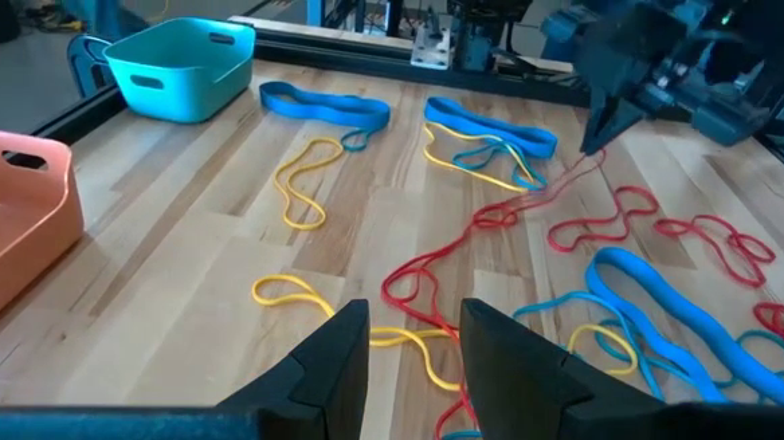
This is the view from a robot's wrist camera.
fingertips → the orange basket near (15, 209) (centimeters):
33.6
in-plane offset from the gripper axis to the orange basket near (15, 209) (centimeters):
left by 27.0, down by 2.5
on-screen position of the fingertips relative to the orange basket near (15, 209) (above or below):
below
